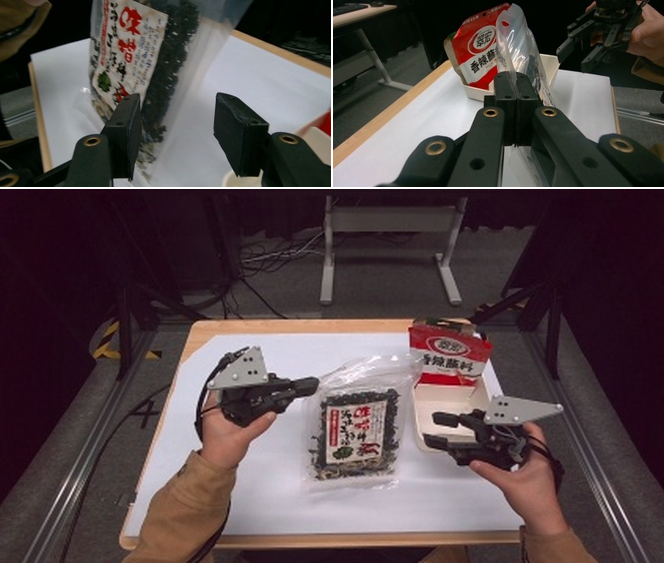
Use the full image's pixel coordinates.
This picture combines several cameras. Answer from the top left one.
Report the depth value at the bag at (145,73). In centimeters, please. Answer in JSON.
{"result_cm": 18.5}

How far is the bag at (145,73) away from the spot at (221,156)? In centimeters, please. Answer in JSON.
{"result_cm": 16.4}

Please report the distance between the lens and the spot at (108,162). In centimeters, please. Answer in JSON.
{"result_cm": 5.8}

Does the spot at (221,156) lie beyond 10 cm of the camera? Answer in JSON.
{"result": true}

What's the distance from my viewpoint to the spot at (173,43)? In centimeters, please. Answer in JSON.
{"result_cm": 16.0}

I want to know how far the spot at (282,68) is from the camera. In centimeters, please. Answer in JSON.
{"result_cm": 41.2}

